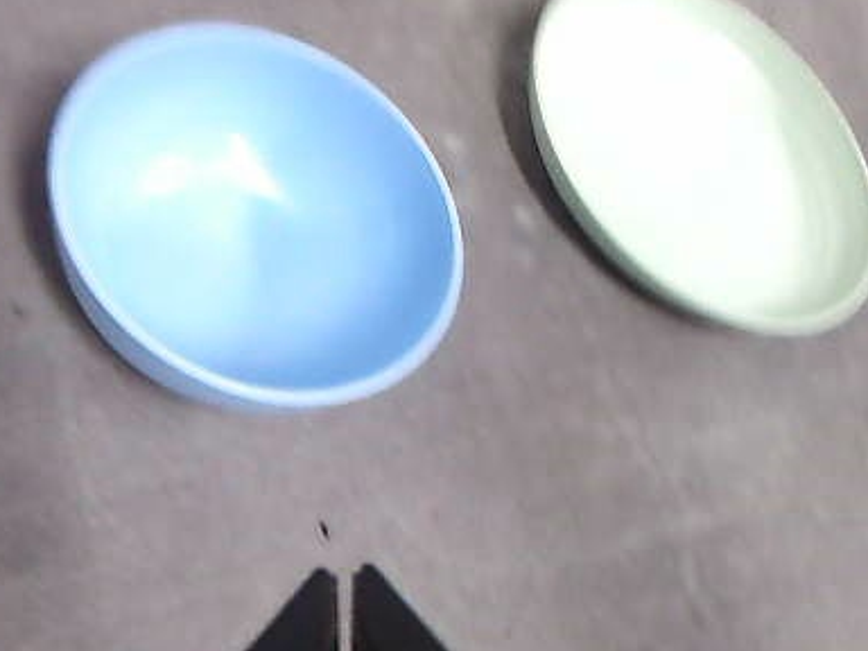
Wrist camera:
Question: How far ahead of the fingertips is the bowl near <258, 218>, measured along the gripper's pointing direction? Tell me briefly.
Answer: Close to 27.1 cm.

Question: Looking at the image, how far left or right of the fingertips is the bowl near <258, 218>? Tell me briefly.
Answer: 3.4 cm left or so.

